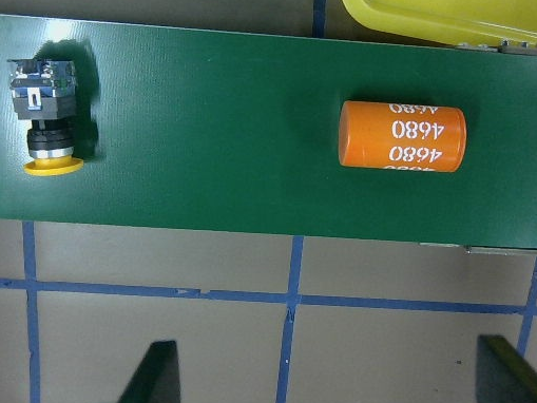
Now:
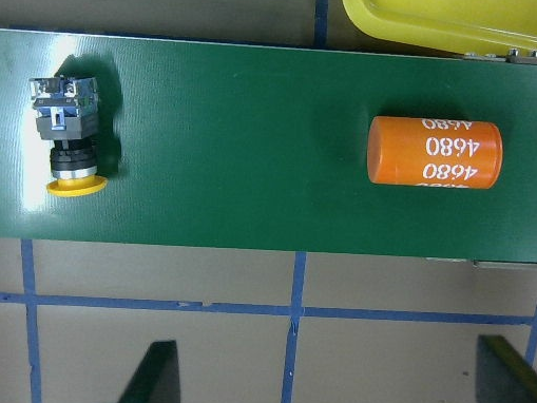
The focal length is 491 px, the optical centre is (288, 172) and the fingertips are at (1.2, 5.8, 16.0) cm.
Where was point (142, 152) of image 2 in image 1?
[119, 135]
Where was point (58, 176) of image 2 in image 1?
[35, 156]
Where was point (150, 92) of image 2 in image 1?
[126, 76]
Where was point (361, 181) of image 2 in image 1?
[332, 165]
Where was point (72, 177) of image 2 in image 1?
[48, 157]
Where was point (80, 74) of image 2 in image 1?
[57, 57]
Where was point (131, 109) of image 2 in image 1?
[108, 93]
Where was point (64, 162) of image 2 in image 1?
[41, 142]
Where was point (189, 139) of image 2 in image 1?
[165, 123]
